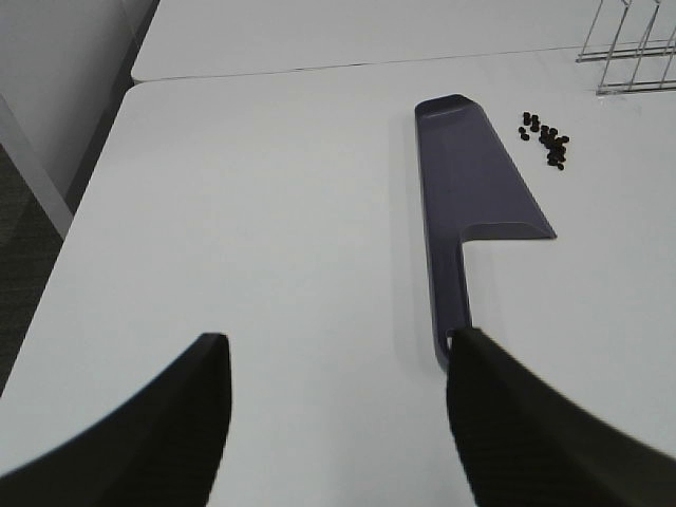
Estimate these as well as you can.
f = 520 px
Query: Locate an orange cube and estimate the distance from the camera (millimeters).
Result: I can't answer that: there isn't an orange cube in the photo.
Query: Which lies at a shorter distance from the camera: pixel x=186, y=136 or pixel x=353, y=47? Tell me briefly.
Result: Closer: pixel x=186, y=136
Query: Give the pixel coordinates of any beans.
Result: x=545, y=139
